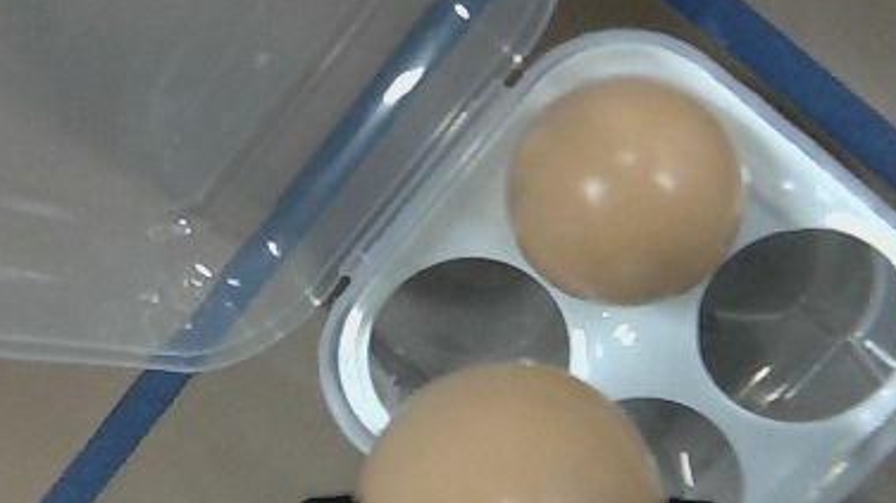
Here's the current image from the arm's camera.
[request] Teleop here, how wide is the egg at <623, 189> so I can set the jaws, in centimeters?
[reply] ~4.3 centimeters
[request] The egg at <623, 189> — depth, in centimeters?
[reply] ~19.0 centimeters
